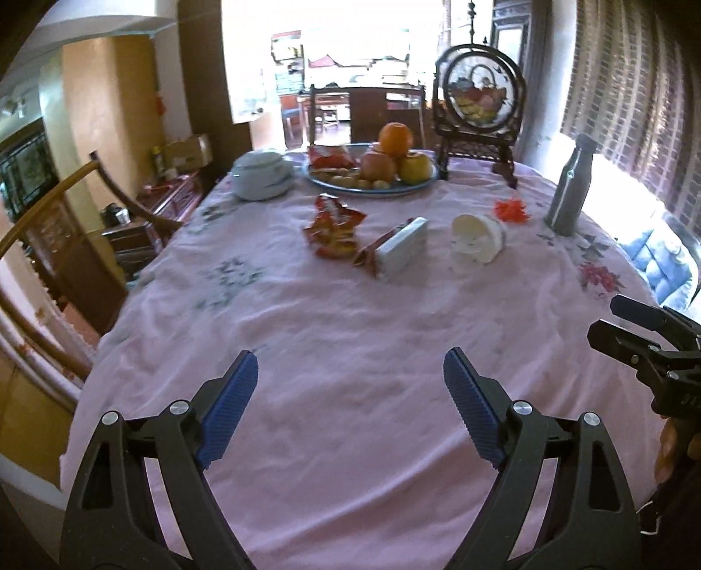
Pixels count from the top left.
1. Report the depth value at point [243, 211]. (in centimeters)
47.3 cm
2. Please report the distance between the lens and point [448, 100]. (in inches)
19.4 in
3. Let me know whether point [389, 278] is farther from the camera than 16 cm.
yes
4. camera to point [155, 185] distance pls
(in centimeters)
167.4 cm
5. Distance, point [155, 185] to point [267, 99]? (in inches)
75.4 in
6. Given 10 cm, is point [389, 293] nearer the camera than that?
no
